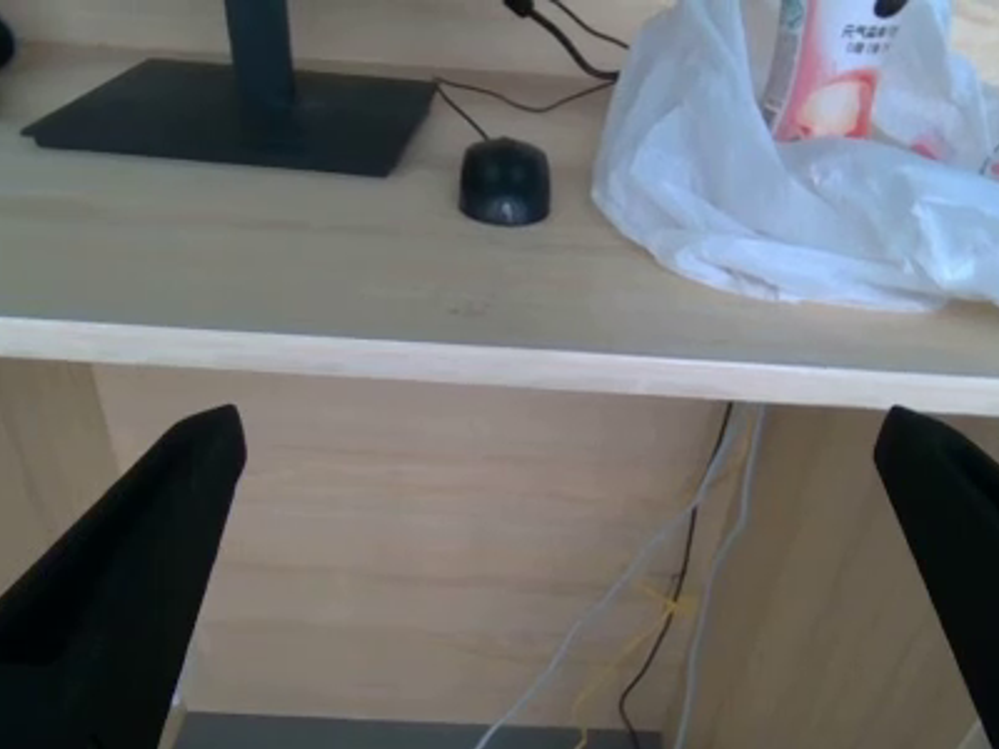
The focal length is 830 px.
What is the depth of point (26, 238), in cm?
40.2
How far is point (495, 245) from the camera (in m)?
0.430
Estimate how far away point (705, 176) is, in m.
0.425
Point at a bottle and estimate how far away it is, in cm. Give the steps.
Pixel: (815, 98)
Edge pixels: (776, 55), (878, 78)
Size in pixels = √((878 - 776)² + (78 - 55)²) = 105 px
Physical size ≈ 5.5 cm
Distance from the camera = focal length × physical size / size in pixels = 830 × 5.5 / 105 = 43.5 cm
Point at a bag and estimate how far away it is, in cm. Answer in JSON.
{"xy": [910, 220], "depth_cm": 33.5}
